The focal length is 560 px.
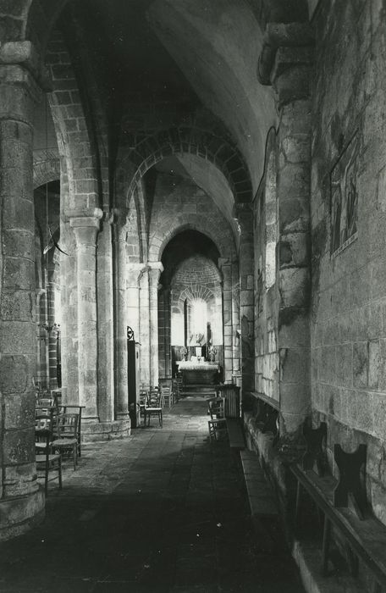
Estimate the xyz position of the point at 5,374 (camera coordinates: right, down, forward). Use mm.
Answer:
(-1772, 732, 5266)

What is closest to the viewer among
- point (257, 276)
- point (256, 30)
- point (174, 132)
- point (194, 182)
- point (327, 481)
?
point (327, 481)

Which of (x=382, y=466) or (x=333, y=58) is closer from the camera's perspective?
(x=382, y=466)

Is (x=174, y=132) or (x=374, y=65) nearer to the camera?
(x=374, y=65)

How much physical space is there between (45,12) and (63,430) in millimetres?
6755

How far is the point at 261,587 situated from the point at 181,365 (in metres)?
19.7

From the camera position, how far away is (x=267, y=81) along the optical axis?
554 cm

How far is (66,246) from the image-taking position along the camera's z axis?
37.2 feet

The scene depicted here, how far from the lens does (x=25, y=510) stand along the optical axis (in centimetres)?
515

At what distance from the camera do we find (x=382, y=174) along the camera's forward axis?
10.2 feet

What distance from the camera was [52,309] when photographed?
851 inches

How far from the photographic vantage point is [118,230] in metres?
11.6

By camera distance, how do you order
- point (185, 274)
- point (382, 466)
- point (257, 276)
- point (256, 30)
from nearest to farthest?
point (382, 466) < point (256, 30) < point (257, 276) < point (185, 274)

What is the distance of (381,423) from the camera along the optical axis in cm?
312

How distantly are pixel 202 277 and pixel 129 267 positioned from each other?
8929mm

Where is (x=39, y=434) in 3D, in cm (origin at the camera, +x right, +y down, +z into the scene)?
(-175, 157, 635)

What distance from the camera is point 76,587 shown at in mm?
3871

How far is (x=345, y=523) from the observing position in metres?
3.11

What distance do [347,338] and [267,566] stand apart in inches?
71.4

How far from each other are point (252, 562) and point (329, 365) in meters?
1.61

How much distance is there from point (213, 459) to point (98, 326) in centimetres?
372

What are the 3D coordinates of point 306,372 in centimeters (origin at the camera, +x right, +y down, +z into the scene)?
(103, 69, 508)

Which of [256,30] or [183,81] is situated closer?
[256,30]
